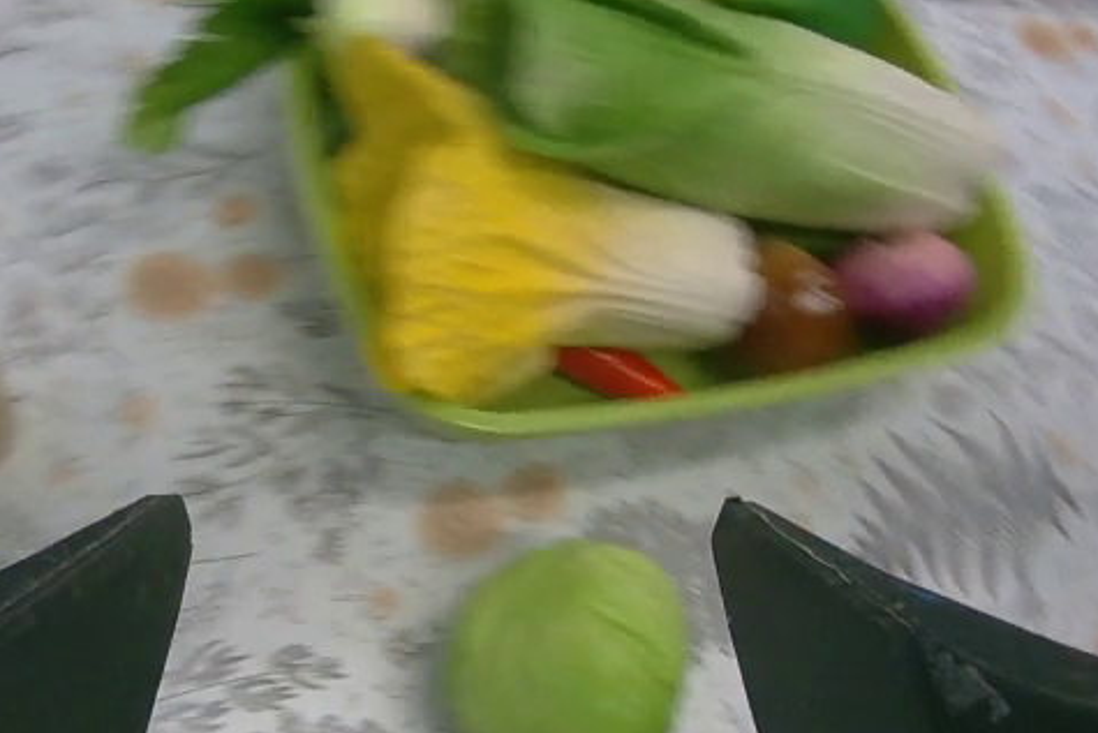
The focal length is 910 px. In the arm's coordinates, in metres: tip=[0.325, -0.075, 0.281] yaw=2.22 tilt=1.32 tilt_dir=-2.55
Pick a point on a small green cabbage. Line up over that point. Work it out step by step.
Small green cabbage: pixel (567, 655)
Spot straight below the gripper: (324, 710)
Error right in the image ≈ 0.078 m
Error up in the image ≈ 0.011 m
Image right, in the arm's axes = (cos(yaw), sin(yaw)) = (cos(2.22), sin(2.22)) = (-0.605, 0.797)
Image up, in the arm's axes = (-sin(yaw), cos(yaw)) = (-0.797, -0.605)
Move = error right × image right + error up × image up = 0.078 × (-0.605, 0.797) + 0.011 × (-0.797, -0.605) = (-0.056, 0.056) m
New position = tip + move = (0.325, -0.075) + (-0.056, 0.056) = (0.269, -0.019) m
Length of the move = √((-0.056)² + 0.056²) = 0.079 m
Lined up already (within 0.02 m)? 0.079 ≥ 0.02, so no
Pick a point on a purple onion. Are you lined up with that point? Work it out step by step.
Purple onion: pixel (907, 285)
Spot straight below the gripper: (324, 710)
Error right in the image ≈ 0.263 m
Error up in the image ≈ 0.198 m
Image right, in the arm's axes = (cos(yaw), sin(yaw)) = (cos(2.22), sin(2.22)) = (-0.605, 0.797)
Image up, in the arm's axes = (-sin(yaw), cos(yaw)) = (-0.797, -0.605)
Move = error right × image right + error up × image up = 0.263 × (-0.605, 0.797) + 0.198 × (-0.797, -0.605) = (-0.317, 0.090) m
New position = tip + move = (0.325, -0.075) + (-0.317, 0.090) = (0.008, 0.015) m
Length of the move = √((-0.317)² + 0.090²) = 0.330 m
Lined up (within 0.02 m)? 0.330 ≥ 0.02, so no
